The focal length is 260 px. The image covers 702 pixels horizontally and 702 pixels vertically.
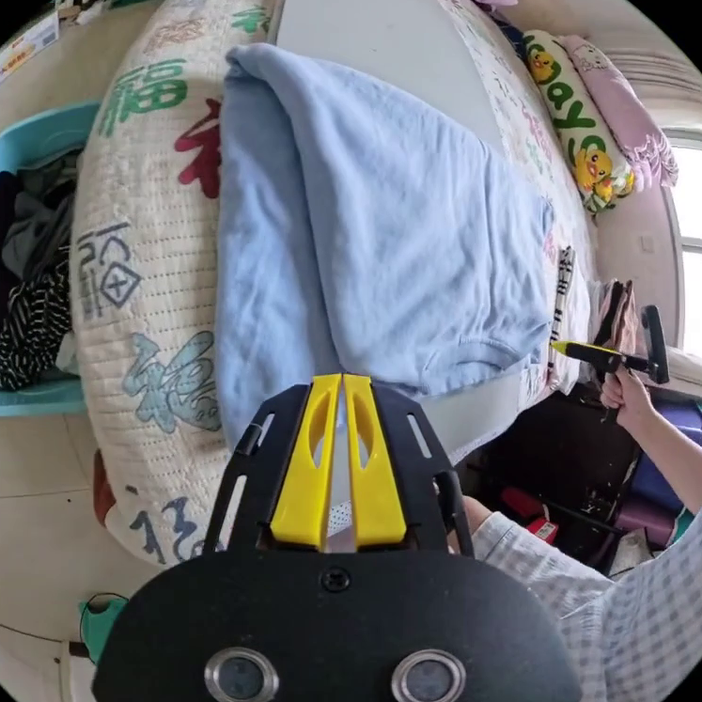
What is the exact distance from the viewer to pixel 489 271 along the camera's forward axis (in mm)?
321

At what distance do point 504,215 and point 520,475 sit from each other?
4.032 ft

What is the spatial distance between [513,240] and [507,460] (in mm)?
1215

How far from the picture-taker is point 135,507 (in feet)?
0.497

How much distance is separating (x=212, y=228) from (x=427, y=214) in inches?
7.87

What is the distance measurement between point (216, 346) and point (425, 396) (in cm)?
20.1

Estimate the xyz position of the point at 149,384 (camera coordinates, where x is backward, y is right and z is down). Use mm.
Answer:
(-150, -140, 21)

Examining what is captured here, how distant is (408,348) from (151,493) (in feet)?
0.837

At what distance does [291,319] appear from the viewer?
0.189 meters

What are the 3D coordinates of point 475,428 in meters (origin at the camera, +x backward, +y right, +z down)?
(-0.338, 0.177, 0.106)

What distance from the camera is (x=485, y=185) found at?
12.27 inches

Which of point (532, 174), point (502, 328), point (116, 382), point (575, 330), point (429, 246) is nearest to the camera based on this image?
point (116, 382)

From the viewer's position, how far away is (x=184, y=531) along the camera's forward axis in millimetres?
160

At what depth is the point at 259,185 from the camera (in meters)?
0.167

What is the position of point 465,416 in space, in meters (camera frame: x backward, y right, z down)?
(-0.318, 0.150, 0.084)

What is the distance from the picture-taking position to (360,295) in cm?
20.7

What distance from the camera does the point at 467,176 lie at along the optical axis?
28.7 centimetres

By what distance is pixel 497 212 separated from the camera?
0.331 metres

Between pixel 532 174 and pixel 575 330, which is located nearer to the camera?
pixel 532 174

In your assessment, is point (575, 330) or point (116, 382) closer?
point (116, 382)

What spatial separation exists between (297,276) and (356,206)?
0.246 feet

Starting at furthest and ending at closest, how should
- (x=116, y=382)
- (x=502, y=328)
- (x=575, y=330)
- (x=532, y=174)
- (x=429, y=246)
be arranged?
(x=575, y=330), (x=532, y=174), (x=502, y=328), (x=429, y=246), (x=116, y=382)

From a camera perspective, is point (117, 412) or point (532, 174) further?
point (532, 174)
